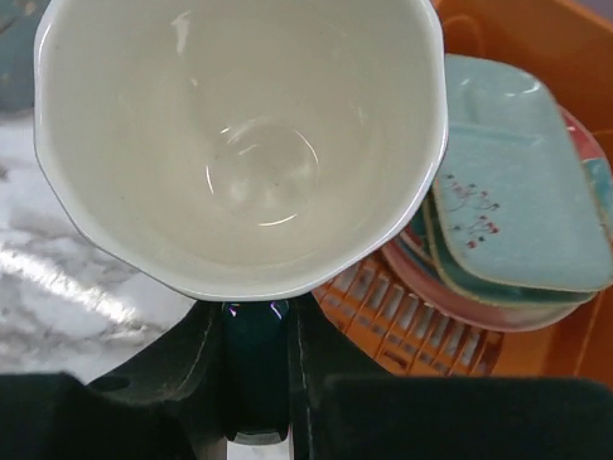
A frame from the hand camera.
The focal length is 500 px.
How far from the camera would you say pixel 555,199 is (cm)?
38.7 cm

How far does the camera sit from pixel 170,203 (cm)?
12.1 cm

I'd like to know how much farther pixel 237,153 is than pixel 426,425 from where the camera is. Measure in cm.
10.0 cm

